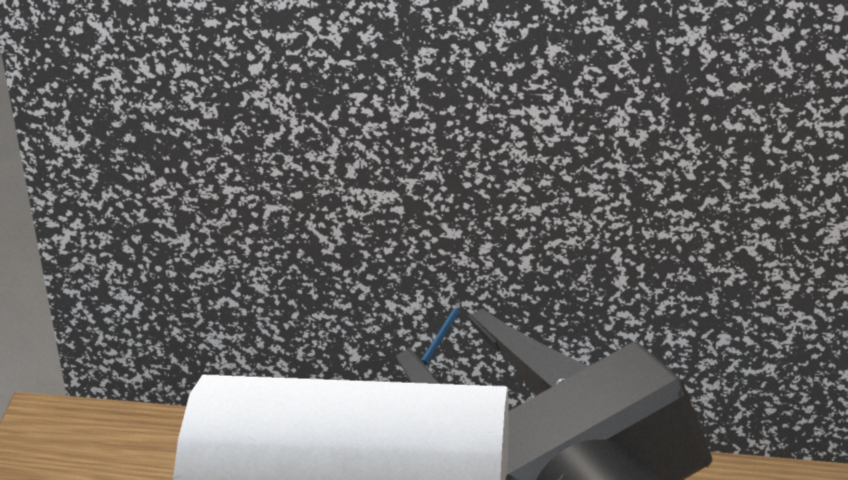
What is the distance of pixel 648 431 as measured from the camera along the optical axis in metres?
0.61

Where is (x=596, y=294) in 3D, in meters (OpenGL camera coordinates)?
(0.105, -0.033, -1.107)

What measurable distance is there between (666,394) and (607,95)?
1.397ft

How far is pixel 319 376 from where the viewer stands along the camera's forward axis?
1.18m

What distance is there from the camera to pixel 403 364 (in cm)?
72.6

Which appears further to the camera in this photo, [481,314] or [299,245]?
[299,245]

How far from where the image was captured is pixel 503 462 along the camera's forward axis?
417 millimetres

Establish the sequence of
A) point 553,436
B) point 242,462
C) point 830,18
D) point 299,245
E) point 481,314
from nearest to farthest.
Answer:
1. point 242,462
2. point 553,436
3. point 481,314
4. point 830,18
5. point 299,245

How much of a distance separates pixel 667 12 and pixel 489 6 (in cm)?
9.6

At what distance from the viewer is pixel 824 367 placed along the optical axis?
1116 millimetres

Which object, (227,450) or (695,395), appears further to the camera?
(695,395)

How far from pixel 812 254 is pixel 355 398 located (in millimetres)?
695

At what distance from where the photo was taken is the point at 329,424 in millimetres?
407

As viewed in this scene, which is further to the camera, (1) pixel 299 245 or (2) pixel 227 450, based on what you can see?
(1) pixel 299 245

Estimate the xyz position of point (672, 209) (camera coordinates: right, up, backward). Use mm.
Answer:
(144, 18, -1060)

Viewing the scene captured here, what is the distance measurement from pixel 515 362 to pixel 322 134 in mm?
391

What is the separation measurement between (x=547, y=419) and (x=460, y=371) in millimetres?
538

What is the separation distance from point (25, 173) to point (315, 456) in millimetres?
751

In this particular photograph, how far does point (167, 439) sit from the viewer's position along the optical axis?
105.8cm

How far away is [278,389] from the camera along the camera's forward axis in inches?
16.55

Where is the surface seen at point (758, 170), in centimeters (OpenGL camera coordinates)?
(19.0, 3.9, -103.5)

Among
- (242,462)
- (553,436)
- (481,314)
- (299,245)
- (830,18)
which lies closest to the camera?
(242,462)

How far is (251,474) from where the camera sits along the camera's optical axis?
0.40m
